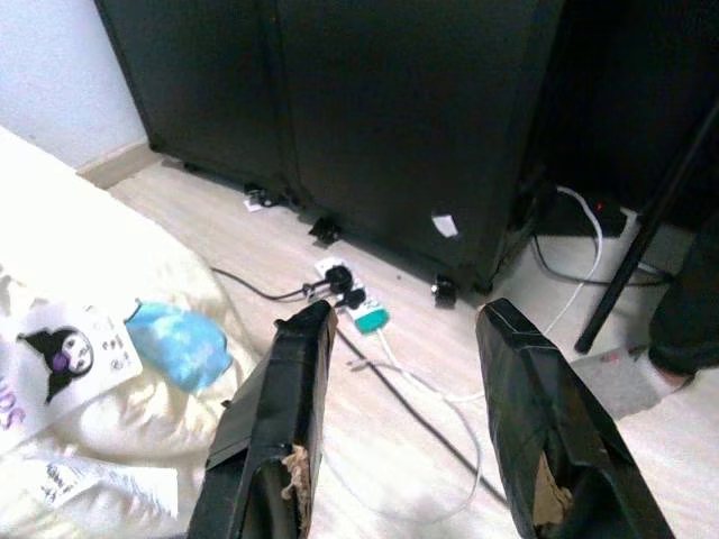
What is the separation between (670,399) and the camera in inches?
29.54

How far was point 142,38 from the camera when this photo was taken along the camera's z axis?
0.896m

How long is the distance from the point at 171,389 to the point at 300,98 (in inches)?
23.08

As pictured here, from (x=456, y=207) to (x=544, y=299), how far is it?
1.035 feet

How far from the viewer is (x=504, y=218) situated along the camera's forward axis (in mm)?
678

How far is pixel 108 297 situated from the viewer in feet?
1.030

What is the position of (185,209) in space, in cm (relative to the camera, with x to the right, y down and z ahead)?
(-41.3, -12.9, 107.5)

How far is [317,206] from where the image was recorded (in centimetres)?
94.0

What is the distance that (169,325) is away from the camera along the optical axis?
0.326 m

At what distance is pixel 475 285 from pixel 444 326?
9.9 cm

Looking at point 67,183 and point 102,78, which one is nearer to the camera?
point 67,183

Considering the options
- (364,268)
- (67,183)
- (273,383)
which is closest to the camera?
(273,383)

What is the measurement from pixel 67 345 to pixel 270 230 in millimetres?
791

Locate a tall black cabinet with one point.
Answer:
(371,112)

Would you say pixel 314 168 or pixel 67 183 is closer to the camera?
pixel 67 183

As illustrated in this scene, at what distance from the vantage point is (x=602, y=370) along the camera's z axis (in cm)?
71.9

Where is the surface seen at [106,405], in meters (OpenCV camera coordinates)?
(-0.148, 0.083, 0.262)

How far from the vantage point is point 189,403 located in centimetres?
31.8
